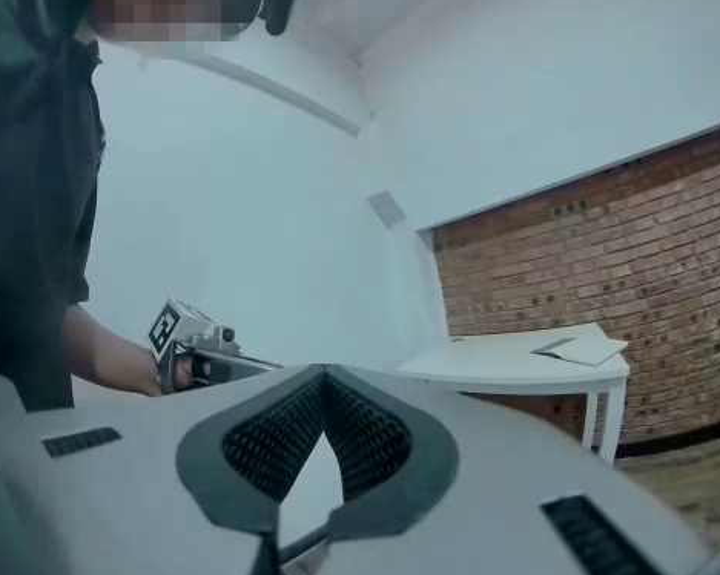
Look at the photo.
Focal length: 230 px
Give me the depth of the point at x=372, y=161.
1365 mm

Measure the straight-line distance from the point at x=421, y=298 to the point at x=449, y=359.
389 mm

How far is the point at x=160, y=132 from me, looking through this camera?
533 mm

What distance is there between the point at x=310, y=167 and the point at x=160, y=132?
690 mm

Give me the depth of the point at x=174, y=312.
240 mm

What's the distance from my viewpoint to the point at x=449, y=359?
1022 mm

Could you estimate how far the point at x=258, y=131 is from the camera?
839 mm

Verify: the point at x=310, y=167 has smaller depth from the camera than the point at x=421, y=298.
yep

